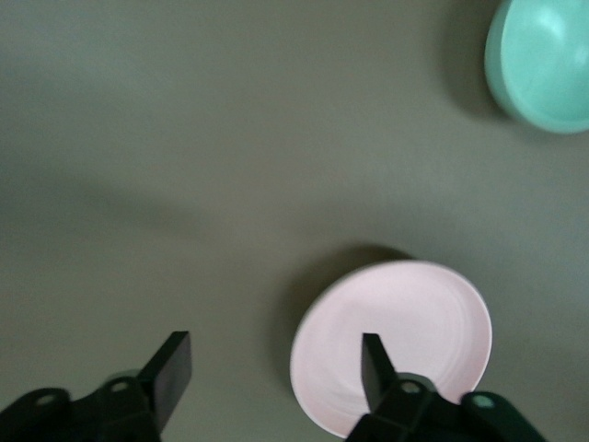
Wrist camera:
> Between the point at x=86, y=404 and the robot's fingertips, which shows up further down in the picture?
the point at x=86, y=404
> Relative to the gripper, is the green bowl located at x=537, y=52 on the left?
no
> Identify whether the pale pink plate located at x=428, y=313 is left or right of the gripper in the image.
right
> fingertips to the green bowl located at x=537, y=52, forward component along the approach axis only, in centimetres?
about 16.5 cm
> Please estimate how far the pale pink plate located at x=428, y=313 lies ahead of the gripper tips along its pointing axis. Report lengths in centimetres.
about 18.3 cm
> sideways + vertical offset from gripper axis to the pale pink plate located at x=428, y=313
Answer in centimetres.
13.9 cm to the right, 4.1 cm down
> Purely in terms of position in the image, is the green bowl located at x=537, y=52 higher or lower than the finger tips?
higher
